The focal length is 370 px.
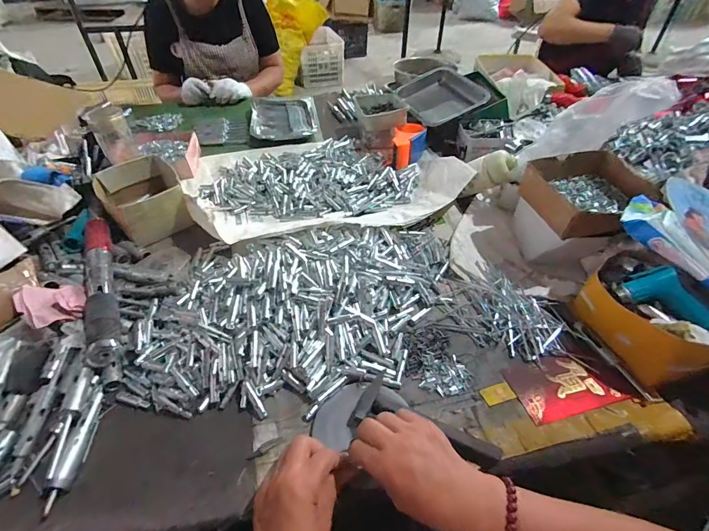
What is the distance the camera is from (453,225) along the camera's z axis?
79.2 centimetres

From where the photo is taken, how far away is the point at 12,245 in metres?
0.578

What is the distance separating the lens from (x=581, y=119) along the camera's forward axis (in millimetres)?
673

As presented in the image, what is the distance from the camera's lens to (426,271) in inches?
26.70

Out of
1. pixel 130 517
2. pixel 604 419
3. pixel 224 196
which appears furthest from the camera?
pixel 224 196

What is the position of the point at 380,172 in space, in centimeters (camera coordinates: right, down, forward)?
(6.3, -22.6, 89.6)

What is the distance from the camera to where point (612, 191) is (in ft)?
2.304

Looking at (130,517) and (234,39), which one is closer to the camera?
(130,517)

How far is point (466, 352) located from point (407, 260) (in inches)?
8.07

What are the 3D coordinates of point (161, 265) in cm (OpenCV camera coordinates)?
(-34.5, 0.0, 66.1)

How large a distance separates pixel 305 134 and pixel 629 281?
84.4cm

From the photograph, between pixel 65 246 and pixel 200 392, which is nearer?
pixel 200 392

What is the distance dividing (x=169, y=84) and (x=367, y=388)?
1427mm

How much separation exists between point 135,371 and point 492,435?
0.489 meters

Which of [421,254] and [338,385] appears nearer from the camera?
[338,385]

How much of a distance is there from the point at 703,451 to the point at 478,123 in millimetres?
966

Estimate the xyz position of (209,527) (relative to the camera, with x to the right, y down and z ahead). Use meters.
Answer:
(-0.157, 0.284, 0.401)

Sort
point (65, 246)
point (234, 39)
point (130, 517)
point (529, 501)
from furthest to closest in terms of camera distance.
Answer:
1. point (234, 39)
2. point (65, 246)
3. point (130, 517)
4. point (529, 501)

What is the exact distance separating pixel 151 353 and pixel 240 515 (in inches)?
10.08

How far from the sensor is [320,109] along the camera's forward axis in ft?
4.174

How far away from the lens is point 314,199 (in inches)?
32.03

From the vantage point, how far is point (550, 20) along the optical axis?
164.3 centimetres

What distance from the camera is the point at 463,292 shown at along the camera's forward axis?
2.136 feet
